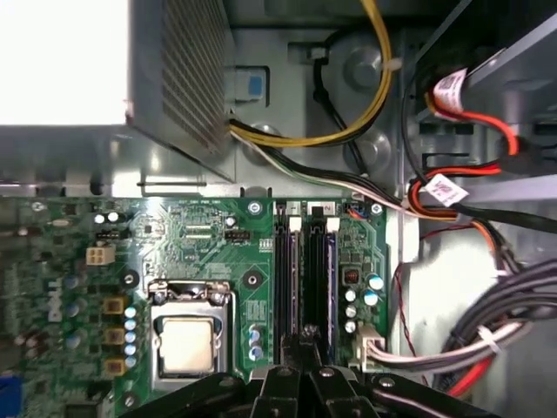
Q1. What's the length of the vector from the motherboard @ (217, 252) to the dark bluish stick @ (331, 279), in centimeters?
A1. 6.9 cm

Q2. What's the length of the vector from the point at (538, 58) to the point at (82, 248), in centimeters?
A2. 24.1 cm

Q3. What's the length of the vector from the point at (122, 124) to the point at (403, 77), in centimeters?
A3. 19.2 cm

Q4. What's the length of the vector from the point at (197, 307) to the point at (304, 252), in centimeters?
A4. 7.1 cm

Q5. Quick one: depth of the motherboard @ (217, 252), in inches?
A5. Depth: 8.2 in.

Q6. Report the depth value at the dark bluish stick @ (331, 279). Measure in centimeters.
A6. Depth: 19.3 cm.

